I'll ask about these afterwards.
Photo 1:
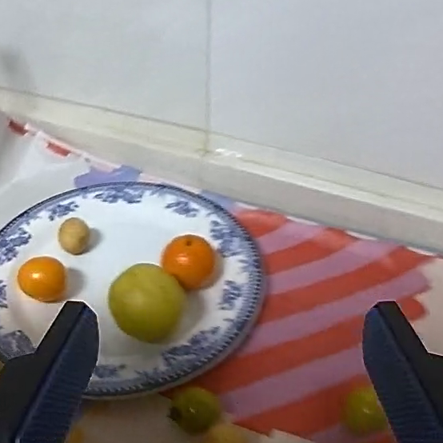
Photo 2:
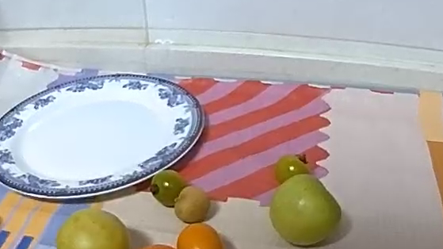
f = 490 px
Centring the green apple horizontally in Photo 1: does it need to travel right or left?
right
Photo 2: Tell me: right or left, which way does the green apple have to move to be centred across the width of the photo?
left
